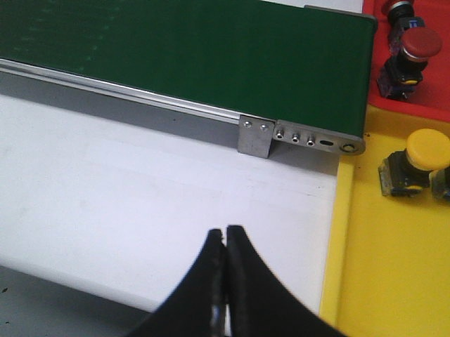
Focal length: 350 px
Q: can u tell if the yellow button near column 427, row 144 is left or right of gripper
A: The answer is right.
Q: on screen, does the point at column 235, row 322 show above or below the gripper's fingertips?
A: In the shot, the point at column 235, row 322 is below the gripper's fingertips.
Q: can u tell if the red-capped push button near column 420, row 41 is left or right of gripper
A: The answer is right.
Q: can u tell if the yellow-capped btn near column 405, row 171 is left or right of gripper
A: The answer is right.
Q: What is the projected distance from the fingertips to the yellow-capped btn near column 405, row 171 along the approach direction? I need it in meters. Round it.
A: 0.19 m.
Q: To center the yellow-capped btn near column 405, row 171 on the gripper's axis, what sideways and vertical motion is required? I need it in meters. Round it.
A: It's 0.16 m right and 0.05 m down in the gripper's frame.
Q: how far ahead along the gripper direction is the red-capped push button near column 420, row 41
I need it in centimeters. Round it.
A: Still 26 cm.
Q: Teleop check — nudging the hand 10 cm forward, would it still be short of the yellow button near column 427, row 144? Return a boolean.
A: True
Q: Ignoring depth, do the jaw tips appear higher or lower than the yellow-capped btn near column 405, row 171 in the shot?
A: The jaw tips are lower in the shot.
